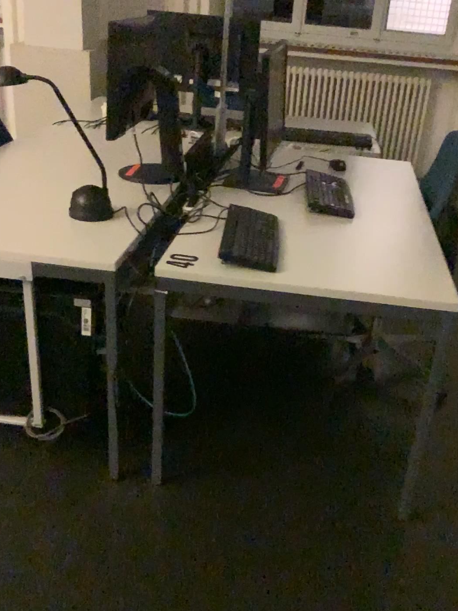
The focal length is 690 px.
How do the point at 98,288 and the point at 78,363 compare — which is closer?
the point at 98,288

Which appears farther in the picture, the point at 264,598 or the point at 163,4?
the point at 163,4

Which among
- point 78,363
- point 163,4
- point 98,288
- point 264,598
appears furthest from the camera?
point 163,4

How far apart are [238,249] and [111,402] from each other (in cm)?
58

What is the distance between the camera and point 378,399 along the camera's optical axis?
8.87 ft

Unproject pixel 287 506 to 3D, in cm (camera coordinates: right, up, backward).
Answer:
(18, -62, -211)

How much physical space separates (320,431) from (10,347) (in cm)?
112

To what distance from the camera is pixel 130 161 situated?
287 centimetres

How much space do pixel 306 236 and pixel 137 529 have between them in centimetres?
102

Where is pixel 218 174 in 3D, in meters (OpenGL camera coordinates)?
(-0.04, 0.52, -2.76)

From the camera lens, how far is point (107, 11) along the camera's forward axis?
15.7ft

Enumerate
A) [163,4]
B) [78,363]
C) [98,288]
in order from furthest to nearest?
[163,4] > [78,363] > [98,288]

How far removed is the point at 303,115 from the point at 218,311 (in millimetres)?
2089

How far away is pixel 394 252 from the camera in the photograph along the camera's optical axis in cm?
208

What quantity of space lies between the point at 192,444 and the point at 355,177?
4.42ft

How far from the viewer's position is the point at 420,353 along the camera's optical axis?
9.36 feet

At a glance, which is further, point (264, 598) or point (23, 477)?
point (23, 477)

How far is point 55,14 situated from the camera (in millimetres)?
4074

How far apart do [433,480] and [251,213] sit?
107cm

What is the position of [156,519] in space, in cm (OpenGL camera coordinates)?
(-21, -63, -202)

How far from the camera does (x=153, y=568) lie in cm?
184

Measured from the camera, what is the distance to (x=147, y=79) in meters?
2.39

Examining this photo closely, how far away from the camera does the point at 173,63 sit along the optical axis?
348 centimetres
